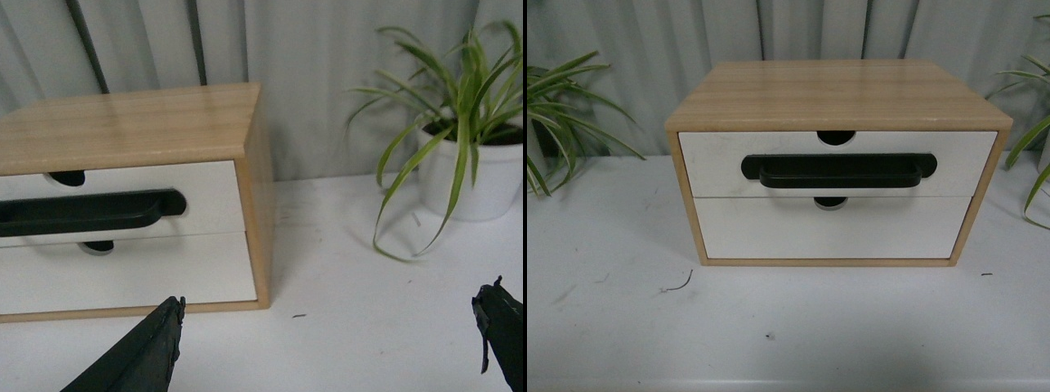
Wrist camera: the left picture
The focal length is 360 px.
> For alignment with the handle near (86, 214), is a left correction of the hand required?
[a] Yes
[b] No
a
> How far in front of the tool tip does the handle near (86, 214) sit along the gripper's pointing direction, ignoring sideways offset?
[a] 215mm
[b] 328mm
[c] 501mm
a
